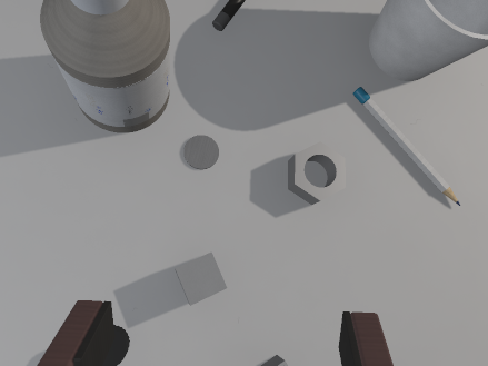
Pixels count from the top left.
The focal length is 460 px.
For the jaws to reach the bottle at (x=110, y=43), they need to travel 67 millimetres to the left, 68 millimetres up and 121 millimetres forward.
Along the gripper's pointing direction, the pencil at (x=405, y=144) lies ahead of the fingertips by 238 millimetres.
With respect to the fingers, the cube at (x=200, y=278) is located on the left.
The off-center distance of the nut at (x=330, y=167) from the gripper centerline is 57 millimetres to the right.
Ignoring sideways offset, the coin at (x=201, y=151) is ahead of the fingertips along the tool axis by 206 millimetres.
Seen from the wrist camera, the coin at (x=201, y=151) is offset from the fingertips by 39 millimetres to the left.
